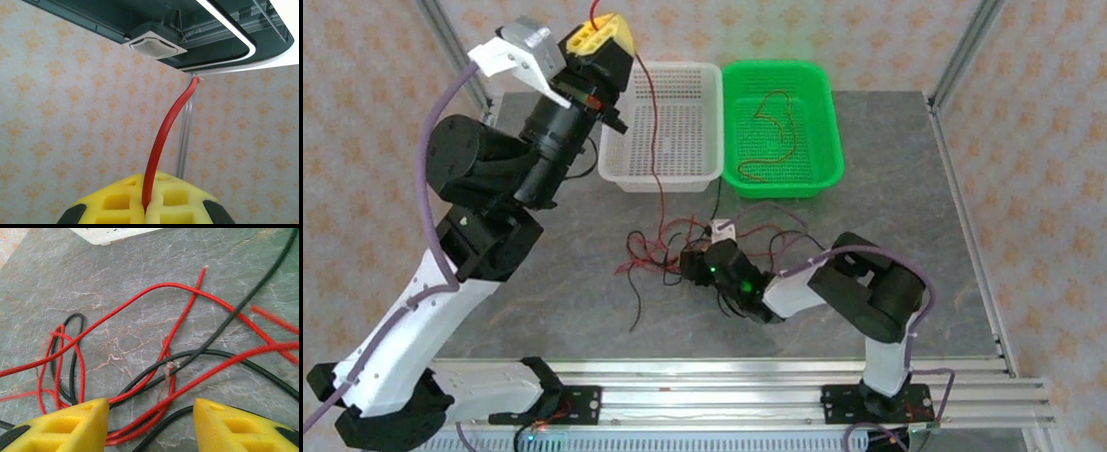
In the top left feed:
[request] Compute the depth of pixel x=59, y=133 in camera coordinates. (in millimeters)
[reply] 574
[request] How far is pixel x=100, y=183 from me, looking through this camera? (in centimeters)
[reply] 67.4
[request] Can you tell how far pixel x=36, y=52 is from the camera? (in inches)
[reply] 20.5
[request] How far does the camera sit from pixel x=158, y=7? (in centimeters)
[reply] 313.8
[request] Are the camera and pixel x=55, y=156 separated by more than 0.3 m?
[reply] yes
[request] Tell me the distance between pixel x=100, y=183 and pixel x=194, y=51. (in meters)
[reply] 3.635
